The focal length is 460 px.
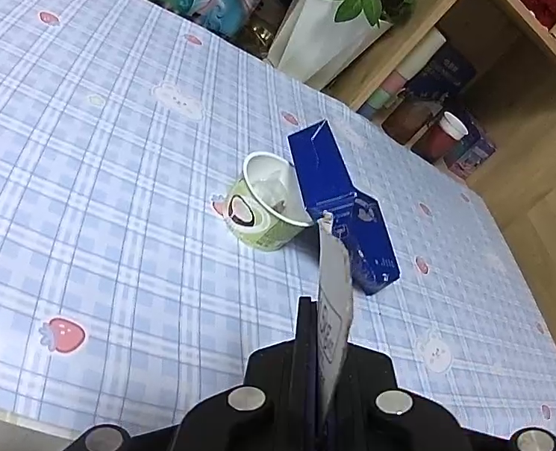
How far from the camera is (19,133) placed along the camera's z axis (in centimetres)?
33.4

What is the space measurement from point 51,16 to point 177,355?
0.412 metres

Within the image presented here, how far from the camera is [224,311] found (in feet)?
1.166

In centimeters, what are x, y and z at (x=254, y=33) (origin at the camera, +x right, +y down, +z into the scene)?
(-4.9, -36.5, 82.5)

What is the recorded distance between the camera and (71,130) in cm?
37.3

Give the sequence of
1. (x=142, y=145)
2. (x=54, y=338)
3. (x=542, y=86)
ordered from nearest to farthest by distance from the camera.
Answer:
(x=54, y=338) → (x=142, y=145) → (x=542, y=86)

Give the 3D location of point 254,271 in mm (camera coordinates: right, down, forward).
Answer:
(-21, 41, 404)

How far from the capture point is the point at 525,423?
494 mm

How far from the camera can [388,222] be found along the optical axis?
61.1cm

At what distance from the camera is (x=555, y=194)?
0.929 m

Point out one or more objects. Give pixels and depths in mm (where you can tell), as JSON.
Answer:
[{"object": "green-white cup", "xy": [265, 203], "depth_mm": 383}, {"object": "flat flowered pouch", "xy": [333, 293]}, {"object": "blue carton", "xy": [343, 203]}]

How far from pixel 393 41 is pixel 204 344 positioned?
62.5 cm

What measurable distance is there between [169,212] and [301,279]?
5.44 inches

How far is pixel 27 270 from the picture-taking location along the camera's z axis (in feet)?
0.896

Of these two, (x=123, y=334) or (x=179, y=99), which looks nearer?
(x=123, y=334)

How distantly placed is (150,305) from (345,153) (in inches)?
17.00

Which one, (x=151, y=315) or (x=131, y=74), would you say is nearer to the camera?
(x=151, y=315)

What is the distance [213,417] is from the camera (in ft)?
0.247
